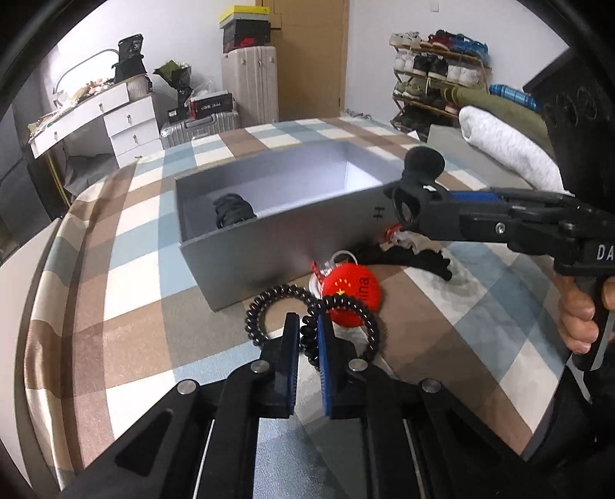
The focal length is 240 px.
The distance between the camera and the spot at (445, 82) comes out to 896 millimetres.
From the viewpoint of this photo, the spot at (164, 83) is 1126 millimetres away.
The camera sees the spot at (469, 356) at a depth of 132 millimetres.
